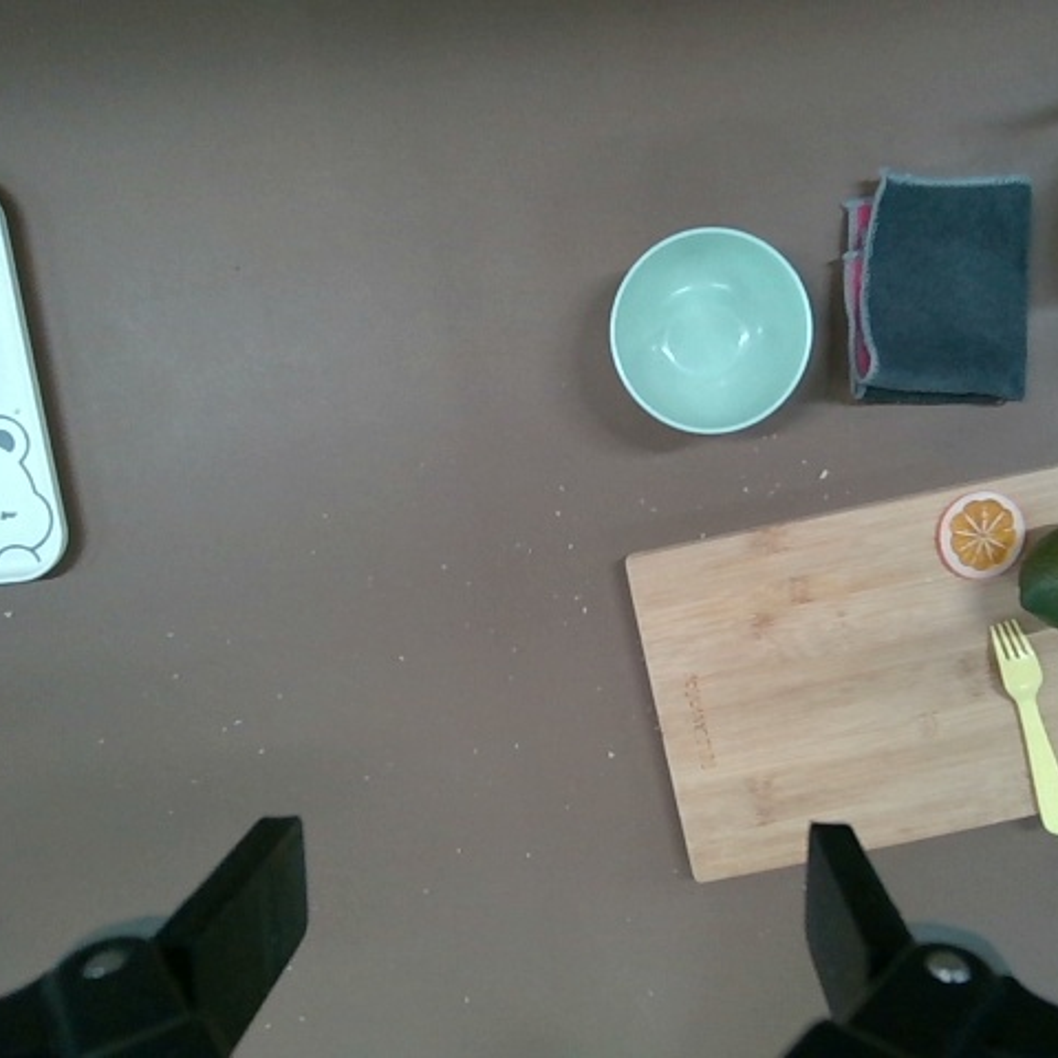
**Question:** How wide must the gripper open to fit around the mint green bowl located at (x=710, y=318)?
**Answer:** I'd put it at 12.0 centimeters.

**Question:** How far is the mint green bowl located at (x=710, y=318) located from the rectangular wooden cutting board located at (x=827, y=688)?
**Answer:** My estimate is 25.8 centimeters.

